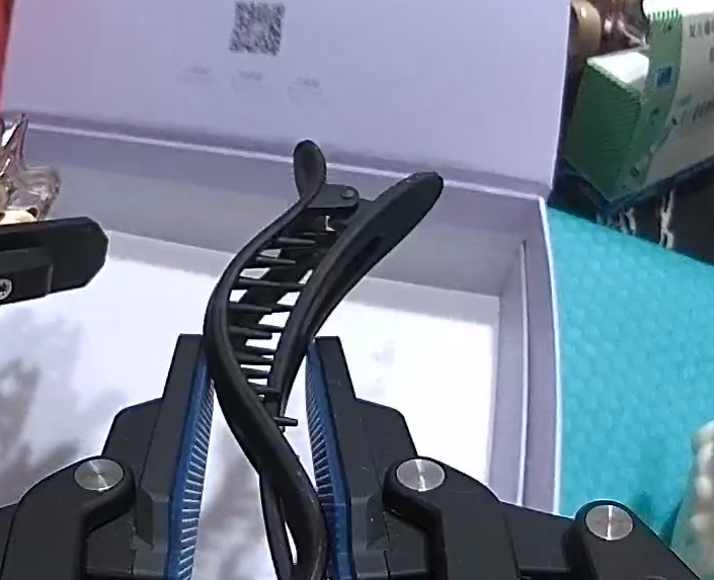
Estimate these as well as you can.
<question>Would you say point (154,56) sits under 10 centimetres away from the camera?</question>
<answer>No.</answer>
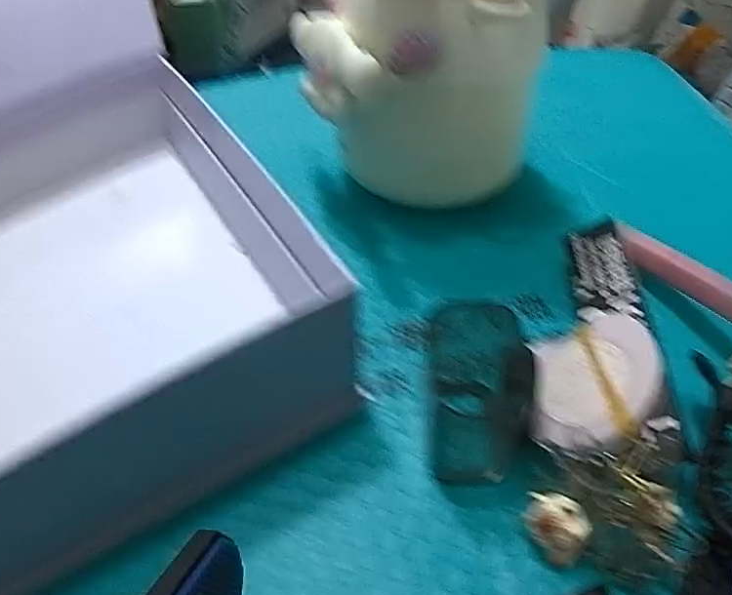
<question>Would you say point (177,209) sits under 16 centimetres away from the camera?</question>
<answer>No.</answer>
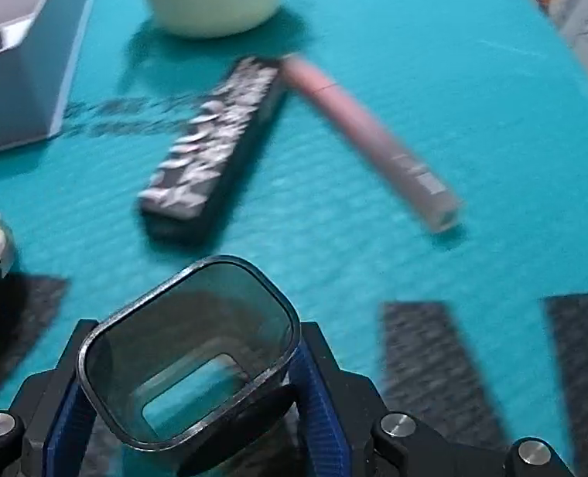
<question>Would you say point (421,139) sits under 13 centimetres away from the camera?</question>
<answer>No.</answer>
